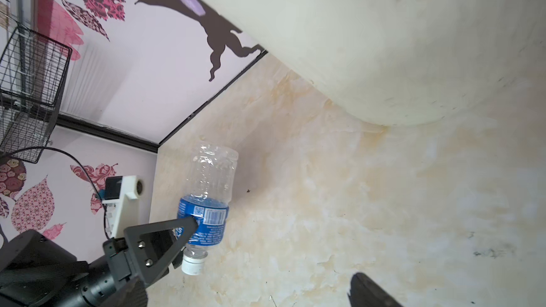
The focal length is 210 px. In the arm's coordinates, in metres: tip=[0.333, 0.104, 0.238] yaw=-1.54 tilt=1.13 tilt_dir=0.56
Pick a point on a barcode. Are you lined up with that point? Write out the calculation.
Barcode: at (215, 216)
Where the gripper would land if it went straight down: (391, 273)
Error right in the picture ≈ -0.141 m
Error up in the picture ≈ 0.061 m
Picture right, in the arm's axes = (cos(yaw), sin(yaw)) = (cos(-1.54), sin(-1.54)) = (0.031, -1.000)
Picture up, in the arm's axes = (-sin(yaw), cos(yaw)) = (1.000, 0.031)
Move = error right · picture right + error up · picture up = -0.141 · (0.031, -1.000) + 0.061 · (1.000, 0.031) = (0.057, 0.143) m
Goal = tip + move = (0.333, 0.104) + (0.057, 0.143) = (0.390, 0.247) m
Distance to move = √(0.057² + 0.143²) = 0.154 m
Lined up (within 0.02 m)? 0.154 ≥ 0.02, so no
